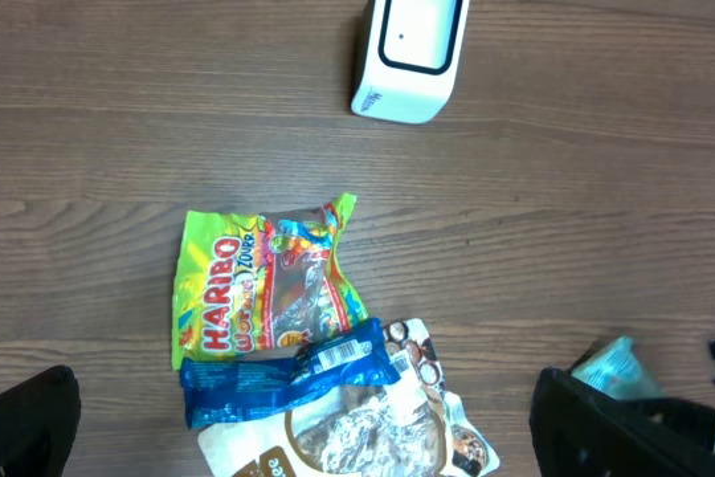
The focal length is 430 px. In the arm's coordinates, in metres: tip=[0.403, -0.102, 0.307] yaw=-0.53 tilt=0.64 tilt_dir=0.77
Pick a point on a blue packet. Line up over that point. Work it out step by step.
Blue packet: pixel (237, 391)
Going straight down, the gripper lands at: (232, 329)
Gap right in the picture ~ 0.006 m
Gap up in the picture ~ -0.051 m
Picture right, in the arm's axes = (cos(yaw), sin(yaw)) = (cos(-0.53), sin(-0.53)) = (0.863, -0.506)
Picture up, in the arm's axes = (-sin(yaw), cos(yaw)) = (0.506, 0.863)
Move = gap right * picture right + gap up * picture up = 0.006 * (0.863, -0.506) + (-0.051) * (0.506, 0.863) = (-0.021, -0.047) m
Target = tip + move = (0.403, -0.102) + (-0.021, -0.047) = (0.382, -0.149) m
Distance to move = sqrt((-0.021)**2 + (-0.047)**2) = 0.051 m
Lined up already (within 0.02 m)? 0.051 >= 0.02, so no
